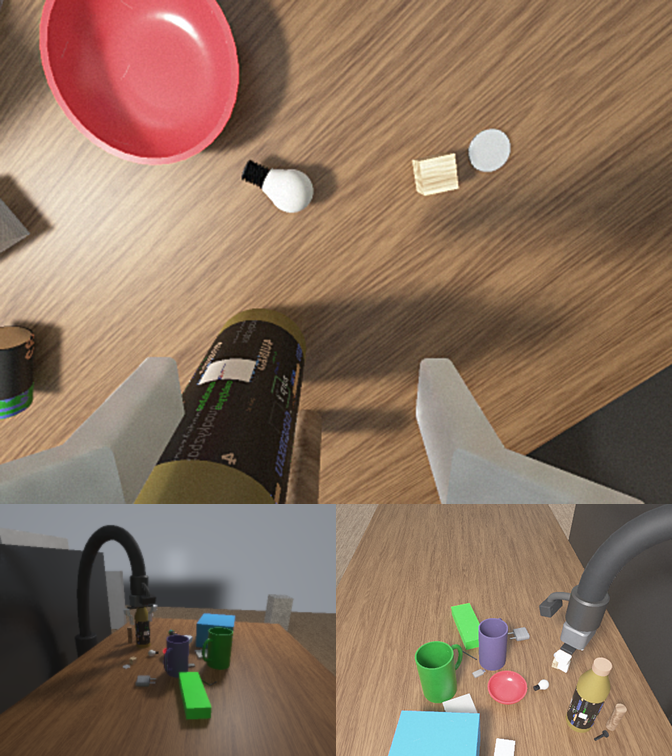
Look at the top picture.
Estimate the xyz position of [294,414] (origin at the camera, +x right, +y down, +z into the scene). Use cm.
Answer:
(-1.9, 7.6, 16.4)

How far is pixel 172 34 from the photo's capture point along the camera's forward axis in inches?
6.63

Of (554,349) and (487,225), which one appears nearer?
(487,225)

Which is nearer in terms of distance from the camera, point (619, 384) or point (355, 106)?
point (355, 106)

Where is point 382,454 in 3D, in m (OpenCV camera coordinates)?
(0.034, 0.146, 0.252)

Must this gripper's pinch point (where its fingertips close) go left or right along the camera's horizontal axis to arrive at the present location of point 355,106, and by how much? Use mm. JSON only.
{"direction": "right", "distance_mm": 20}

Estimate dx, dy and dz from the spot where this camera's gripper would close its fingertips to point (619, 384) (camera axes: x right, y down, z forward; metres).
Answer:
(0.199, 0.053, 0.141)

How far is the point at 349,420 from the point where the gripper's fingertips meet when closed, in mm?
171

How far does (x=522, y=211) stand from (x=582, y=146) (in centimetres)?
4.5

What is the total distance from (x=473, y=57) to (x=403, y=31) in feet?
0.122

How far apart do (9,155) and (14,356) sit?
0.114m

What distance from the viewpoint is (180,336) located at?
223 mm

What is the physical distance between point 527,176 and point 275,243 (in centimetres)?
14.7

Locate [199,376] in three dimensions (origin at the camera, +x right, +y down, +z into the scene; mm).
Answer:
(-62, 57, 159)

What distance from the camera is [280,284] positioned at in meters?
0.212

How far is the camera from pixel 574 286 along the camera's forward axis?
21.3 cm

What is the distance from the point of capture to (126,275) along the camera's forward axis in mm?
210

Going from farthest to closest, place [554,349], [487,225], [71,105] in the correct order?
[554,349], [487,225], [71,105]

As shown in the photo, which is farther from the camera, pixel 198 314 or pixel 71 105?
pixel 198 314

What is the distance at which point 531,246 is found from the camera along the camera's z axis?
20.5 cm

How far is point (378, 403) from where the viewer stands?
9.39 inches

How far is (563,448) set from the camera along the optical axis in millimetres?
405

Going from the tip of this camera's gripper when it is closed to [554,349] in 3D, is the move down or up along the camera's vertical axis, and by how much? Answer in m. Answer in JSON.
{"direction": "down", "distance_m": 0.027}

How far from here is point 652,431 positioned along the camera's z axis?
0.359m

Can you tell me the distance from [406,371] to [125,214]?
19.6cm

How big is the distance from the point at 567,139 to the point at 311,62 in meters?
0.141

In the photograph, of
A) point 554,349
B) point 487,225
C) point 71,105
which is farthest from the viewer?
point 554,349
